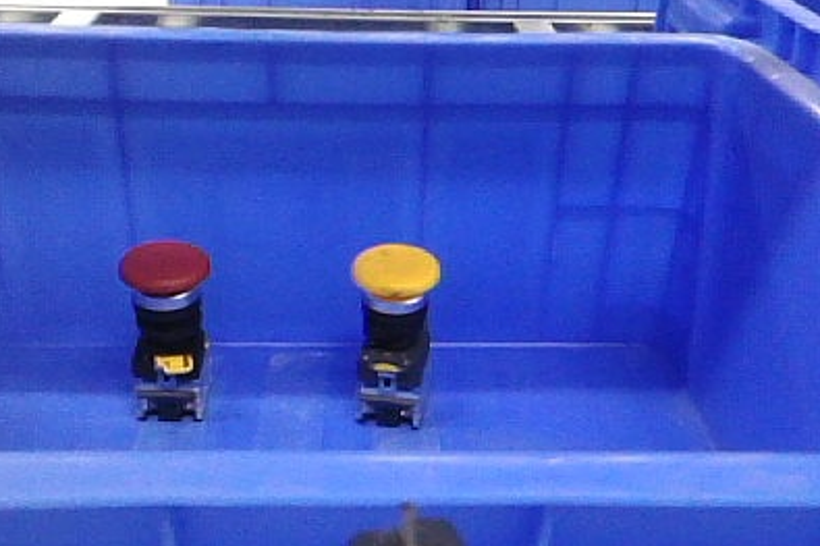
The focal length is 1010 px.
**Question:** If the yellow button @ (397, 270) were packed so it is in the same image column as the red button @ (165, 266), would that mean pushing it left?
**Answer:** yes

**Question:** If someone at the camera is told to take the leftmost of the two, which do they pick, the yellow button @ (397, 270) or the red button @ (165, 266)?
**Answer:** the red button

